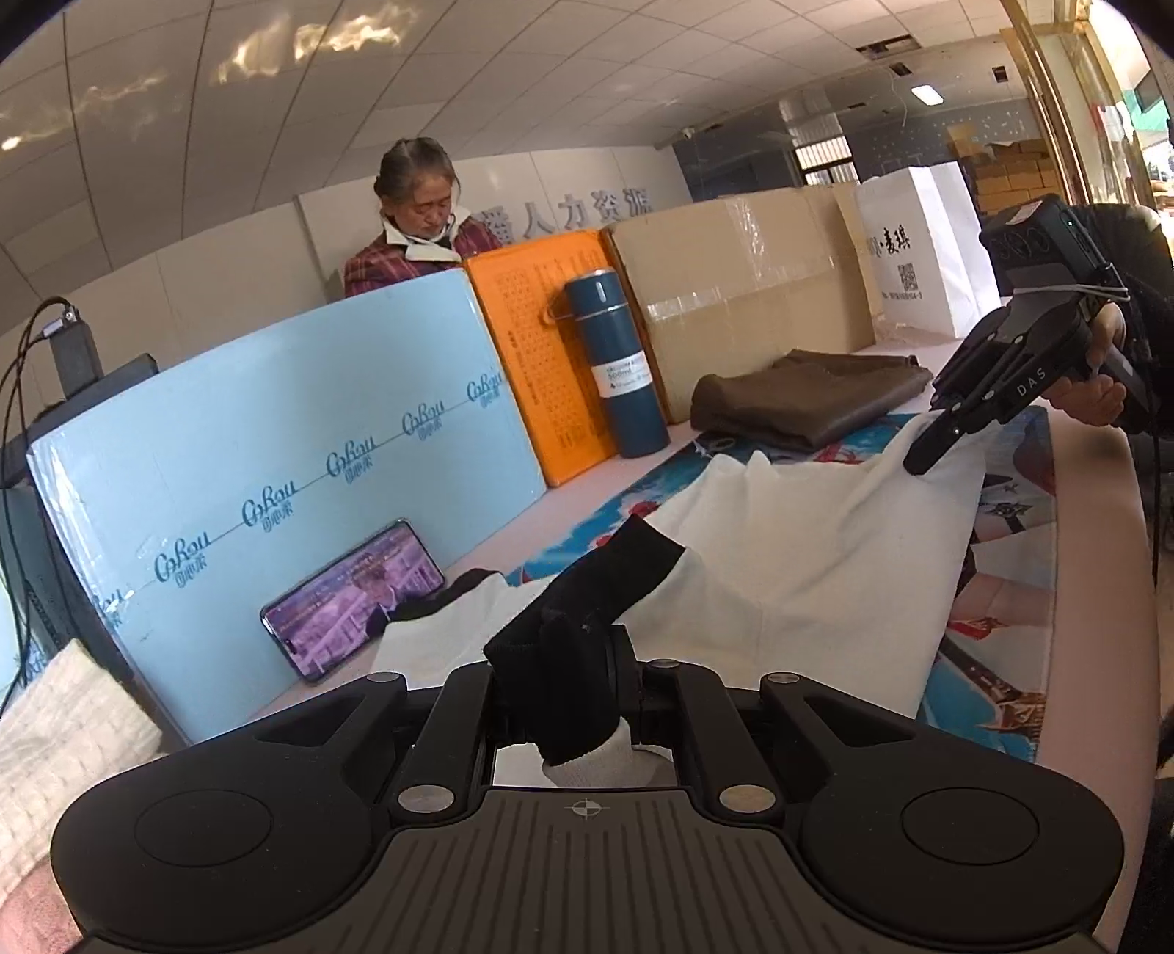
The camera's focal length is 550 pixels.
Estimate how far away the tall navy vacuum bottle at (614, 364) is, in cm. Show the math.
Physical size ≈ 6.3 cm
Opposite edges: (593, 372), (645, 354)
Apparent size = sqrt((645 - 593)^2 + (372 - 354)^2) = 55 px
Distance = focal length * physical size / apparent size = 550 * 6.3 / 55 = 63.0 cm
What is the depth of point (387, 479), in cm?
47.4
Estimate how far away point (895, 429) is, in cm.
45.0
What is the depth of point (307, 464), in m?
0.416
